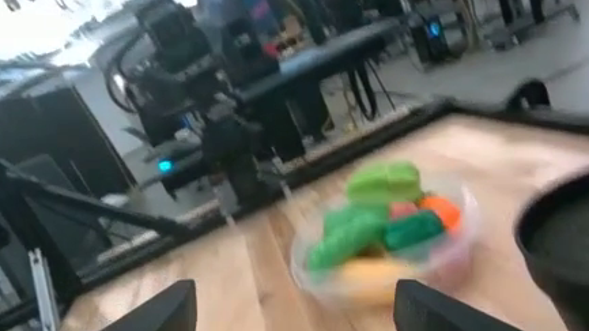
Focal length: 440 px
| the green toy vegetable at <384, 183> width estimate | 4.0 cm |
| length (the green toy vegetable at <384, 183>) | 7.2 cm |
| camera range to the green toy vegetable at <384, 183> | 43.8 cm |
